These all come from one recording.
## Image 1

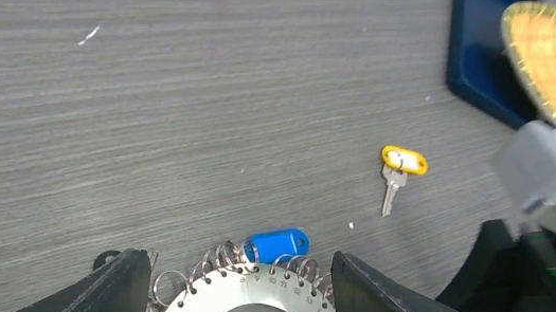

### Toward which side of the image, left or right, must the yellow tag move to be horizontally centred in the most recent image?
left

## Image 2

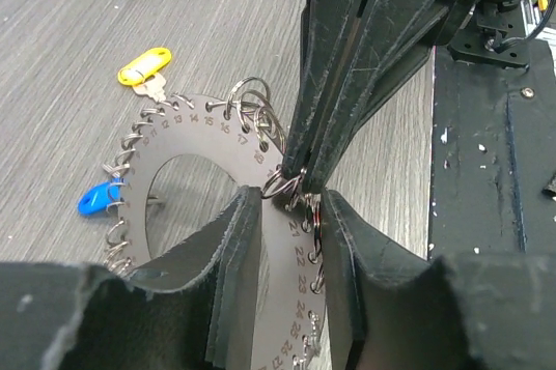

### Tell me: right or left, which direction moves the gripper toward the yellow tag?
left

